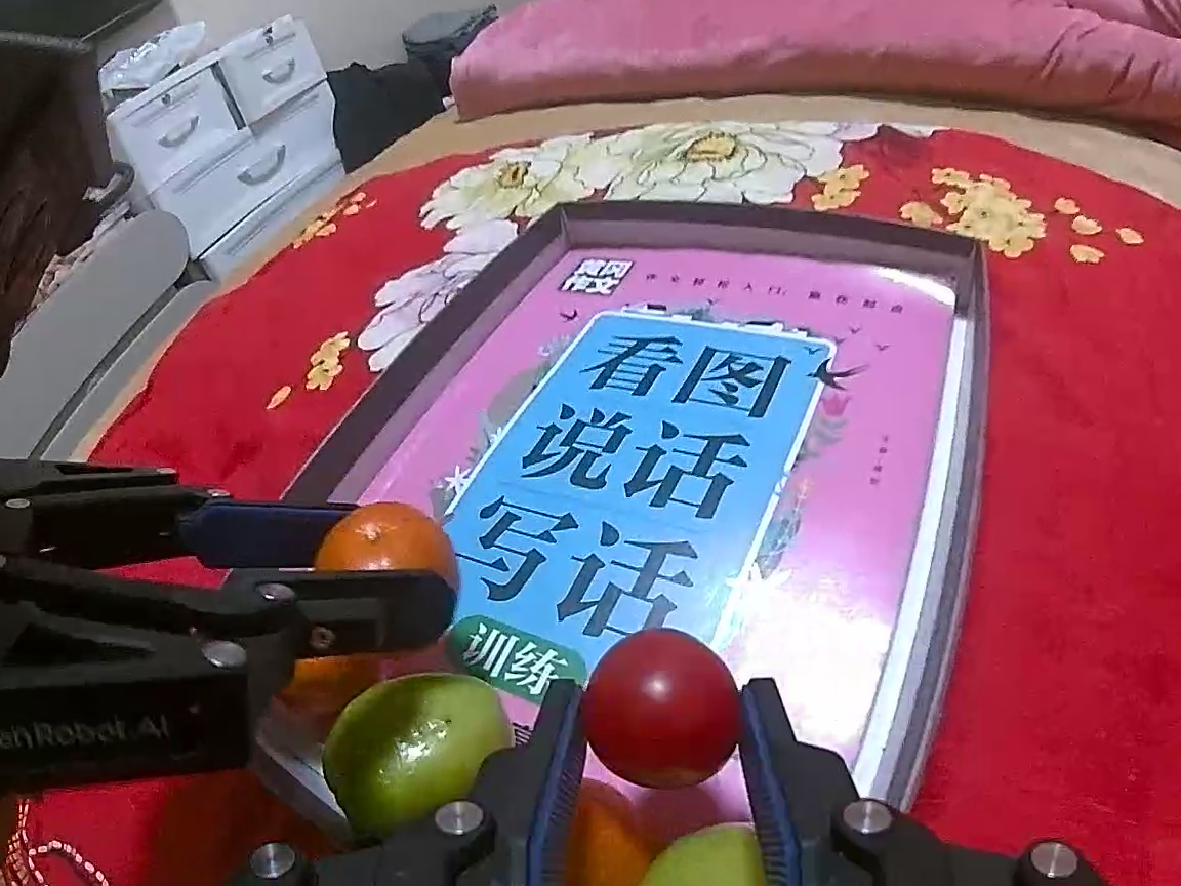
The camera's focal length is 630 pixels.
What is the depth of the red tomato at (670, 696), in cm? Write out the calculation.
True size ≈ 3.0 cm
Opposite edges: (629, 780), (699, 641)
Size in the image = √((699 − 629)² + (780 − 641)²) = 156 px
Depth = focal length × true size / size in the image = 630 × 3.0 / 156 = 12.1 cm
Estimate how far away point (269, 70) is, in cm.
91.9
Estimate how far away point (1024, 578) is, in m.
0.173
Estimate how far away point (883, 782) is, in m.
0.148
